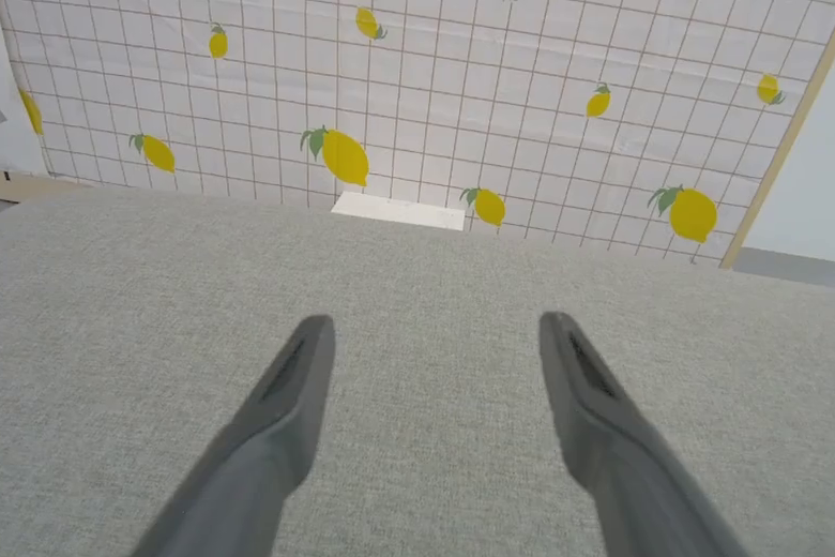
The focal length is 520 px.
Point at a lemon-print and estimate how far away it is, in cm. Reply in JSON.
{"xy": [345, 155], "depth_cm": 90.0}
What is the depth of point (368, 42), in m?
0.79
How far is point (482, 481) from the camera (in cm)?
20.9
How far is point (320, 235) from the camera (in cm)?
37.4
